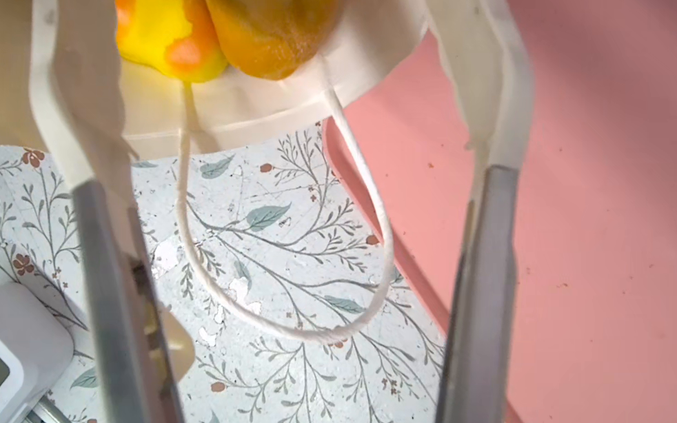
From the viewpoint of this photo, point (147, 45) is 0.184 m away.
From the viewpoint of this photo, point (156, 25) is 0.180 m away.
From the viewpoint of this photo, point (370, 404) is 0.314 m away.
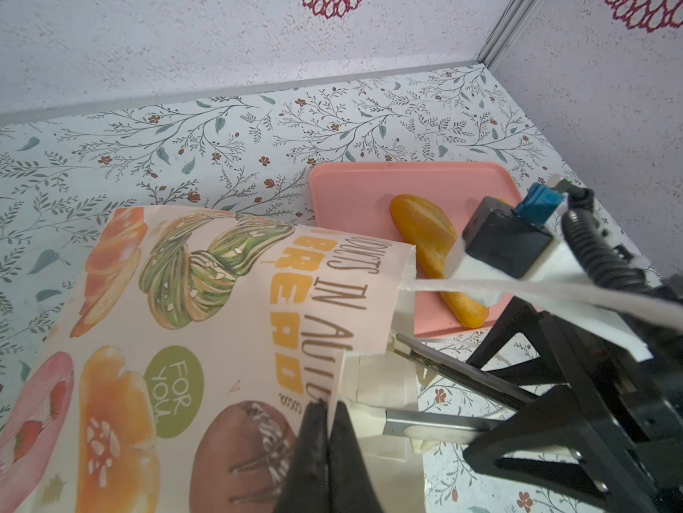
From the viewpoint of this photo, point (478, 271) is 0.157 m away.
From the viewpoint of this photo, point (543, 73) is 0.679 m away.
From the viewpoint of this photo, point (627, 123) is 0.588 m away.
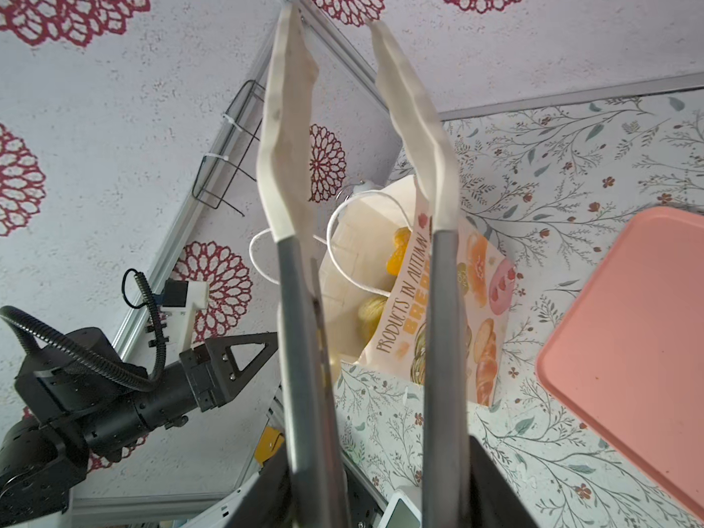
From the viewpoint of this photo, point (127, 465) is 0.739 m away.
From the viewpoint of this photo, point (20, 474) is 0.331 m away.
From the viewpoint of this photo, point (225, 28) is 0.660 m away.
